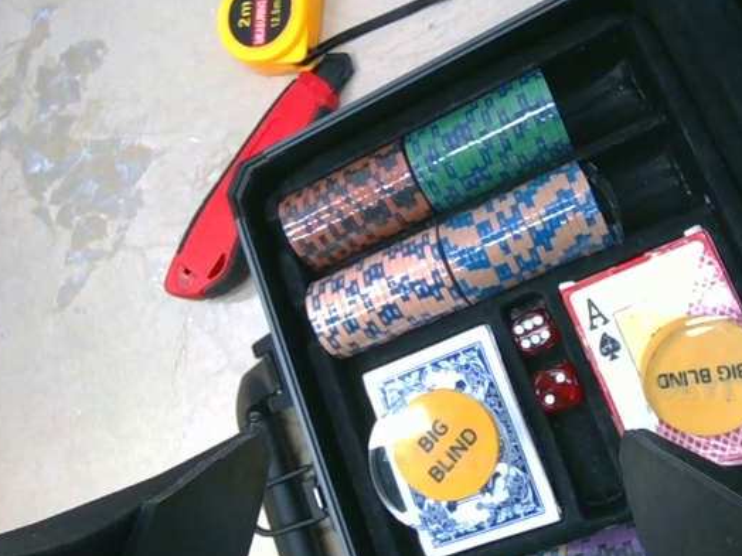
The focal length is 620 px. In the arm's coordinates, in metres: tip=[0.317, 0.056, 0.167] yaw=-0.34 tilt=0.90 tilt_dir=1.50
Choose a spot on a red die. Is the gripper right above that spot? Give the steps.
Red die: pixel (557, 389)
Going straight down, the gripper lands at: (539, 405)
Error right in the image ≈ 0.008 m
Error up in the image ≈ 0.007 m
Image right, in the arm's axes = (cos(yaw), sin(yaw)) = (cos(-0.34), sin(-0.34)) = (0.943, -0.333)
Image up, in the arm's axes = (-sin(yaw), cos(yaw)) = (0.333, 0.943)
Move = error right * image right + error up * image up = 0.008 * (0.943, -0.333) + 0.007 * (0.333, 0.943) = (0.010, 0.004) m
Target = tip + move = (0.317, 0.056) + (0.010, 0.004) = (0.327, 0.060) m
Distance to move = sqrt(0.010^2 + 0.004^2) = 0.011 m
Lined up (within 0.02 m)? 0.011 < 0.02, so yes
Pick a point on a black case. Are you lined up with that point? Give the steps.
Black case: pixel (720, 166)
Going straight down, the gripper lands at: (539, 405)
Error right in the image ≈ 0.078 m
Error up in the image ≈ 0.095 m
Image right, in the arm's axes = (cos(yaw), sin(yaw)) = (cos(-0.34), sin(-0.34)) = (0.943, -0.333)
Image up, in the arm's axes = (-sin(yaw), cos(yaw)) = (0.333, 0.943)
Move = error right * image right + error up * image up = 0.078 * (0.943, -0.333) + 0.095 * (0.333, 0.943) = (0.105, 0.064) m
Target = tip + move = (0.317, 0.056) + (0.105, 0.064) = (0.422, 0.120) m
Distance to move = sqrt(0.105^2 + 0.064^2) = 0.123 m
Lined up (within 0.02 m)? 0.123 >= 0.02, so no
